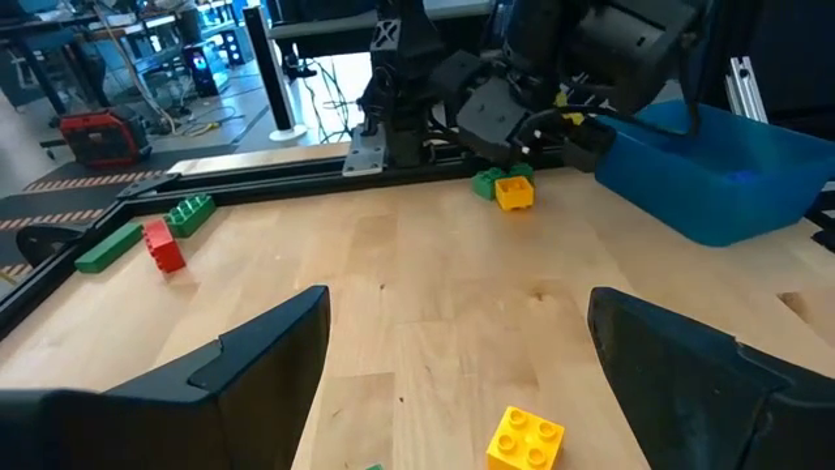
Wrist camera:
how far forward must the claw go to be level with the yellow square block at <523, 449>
6.9 cm
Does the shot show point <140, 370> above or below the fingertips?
Below
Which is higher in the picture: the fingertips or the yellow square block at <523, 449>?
The fingertips
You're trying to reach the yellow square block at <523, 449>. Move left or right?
Right
